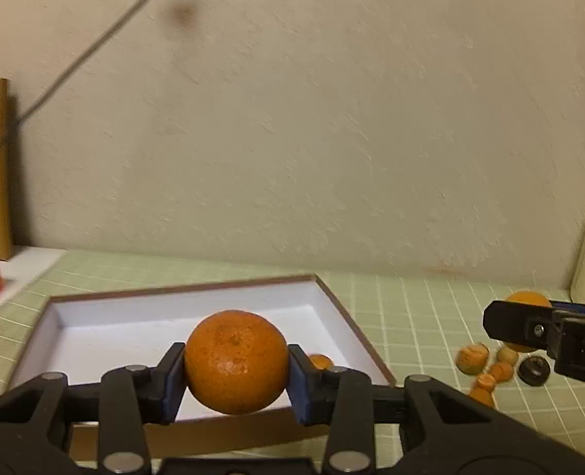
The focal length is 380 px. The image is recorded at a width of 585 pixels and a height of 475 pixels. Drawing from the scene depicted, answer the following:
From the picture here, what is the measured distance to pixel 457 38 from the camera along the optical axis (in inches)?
18.58

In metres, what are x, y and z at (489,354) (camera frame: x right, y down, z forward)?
(0.238, 0.132, 0.398)

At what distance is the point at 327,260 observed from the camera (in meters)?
0.608

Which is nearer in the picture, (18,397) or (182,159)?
(18,397)

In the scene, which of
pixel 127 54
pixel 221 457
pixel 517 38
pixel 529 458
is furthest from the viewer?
pixel 127 54

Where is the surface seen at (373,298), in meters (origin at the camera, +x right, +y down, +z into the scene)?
(0.111, 0.082, 0.512)

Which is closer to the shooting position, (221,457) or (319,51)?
(221,457)

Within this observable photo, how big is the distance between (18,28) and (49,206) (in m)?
0.366

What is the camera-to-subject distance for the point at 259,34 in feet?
1.643

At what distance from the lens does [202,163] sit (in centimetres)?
57.6

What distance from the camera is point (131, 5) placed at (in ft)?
1.615

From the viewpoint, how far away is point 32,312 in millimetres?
425

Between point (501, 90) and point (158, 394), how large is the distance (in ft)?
1.941

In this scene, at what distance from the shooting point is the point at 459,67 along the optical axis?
0.487 meters

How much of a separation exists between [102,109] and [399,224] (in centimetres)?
51.1

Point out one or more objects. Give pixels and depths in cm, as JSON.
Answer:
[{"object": "white-lined box", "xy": [124, 324], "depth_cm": 42.1}, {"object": "big mandarin", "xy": [236, 362], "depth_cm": 12.4}]

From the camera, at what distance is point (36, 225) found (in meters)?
0.642

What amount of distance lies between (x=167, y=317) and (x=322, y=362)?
20.6 centimetres
